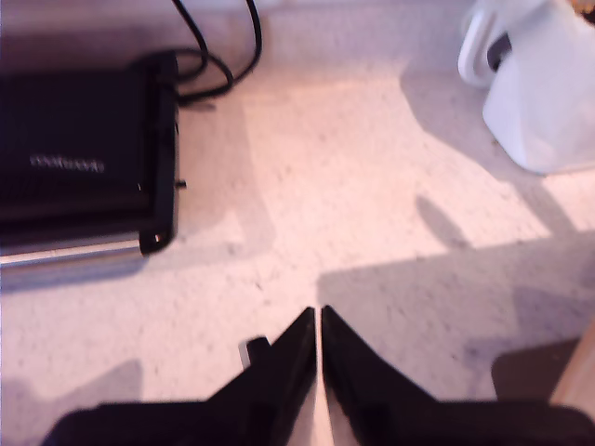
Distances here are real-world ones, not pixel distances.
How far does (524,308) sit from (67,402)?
15.86 inches

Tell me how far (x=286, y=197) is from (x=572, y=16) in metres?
0.302

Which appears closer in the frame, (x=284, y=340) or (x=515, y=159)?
(x=284, y=340)

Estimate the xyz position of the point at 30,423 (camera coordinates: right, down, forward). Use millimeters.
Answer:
(-215, 149, 325)

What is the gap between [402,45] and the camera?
1.755 feet

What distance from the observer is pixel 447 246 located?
1.415ft

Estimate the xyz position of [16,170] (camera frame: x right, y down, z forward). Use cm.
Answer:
(-23.7, -5.0, 34.4)

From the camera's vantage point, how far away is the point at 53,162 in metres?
0.351

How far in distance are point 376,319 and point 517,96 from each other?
278mm

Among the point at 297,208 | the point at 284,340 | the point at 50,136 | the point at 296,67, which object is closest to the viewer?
the point at 284,340

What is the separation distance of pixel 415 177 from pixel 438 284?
0.444 feet

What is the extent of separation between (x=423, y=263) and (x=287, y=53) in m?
0.300

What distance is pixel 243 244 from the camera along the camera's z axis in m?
0.422

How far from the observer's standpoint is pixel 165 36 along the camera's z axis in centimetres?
46.6

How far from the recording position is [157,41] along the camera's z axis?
18.39 inches

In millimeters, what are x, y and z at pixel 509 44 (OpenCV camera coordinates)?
(208, -195, 438)

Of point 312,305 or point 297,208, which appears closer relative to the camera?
point 312,305

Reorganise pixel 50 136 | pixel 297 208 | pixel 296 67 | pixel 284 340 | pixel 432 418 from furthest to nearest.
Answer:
1. pixel 296 67
2. pixel 297 208
3. pixel 50 136
4. pixel 284 340
5. pixel 432 418

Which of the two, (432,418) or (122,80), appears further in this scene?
(122,80)

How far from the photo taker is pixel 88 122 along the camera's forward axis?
381 millimetres

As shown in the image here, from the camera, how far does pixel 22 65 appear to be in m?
0.455

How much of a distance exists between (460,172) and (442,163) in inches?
0.87

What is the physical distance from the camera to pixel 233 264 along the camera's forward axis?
0.409m
